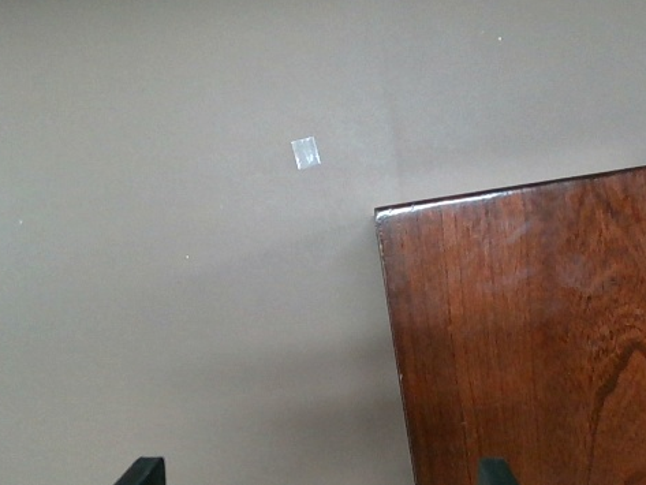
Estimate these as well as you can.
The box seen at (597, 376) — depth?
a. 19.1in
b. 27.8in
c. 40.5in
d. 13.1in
d
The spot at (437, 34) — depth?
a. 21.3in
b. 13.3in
a
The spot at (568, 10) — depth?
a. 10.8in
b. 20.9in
b
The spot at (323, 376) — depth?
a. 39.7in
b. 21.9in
b
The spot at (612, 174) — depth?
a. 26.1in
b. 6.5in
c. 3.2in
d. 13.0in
d
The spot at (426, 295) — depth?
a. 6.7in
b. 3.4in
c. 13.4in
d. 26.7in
c
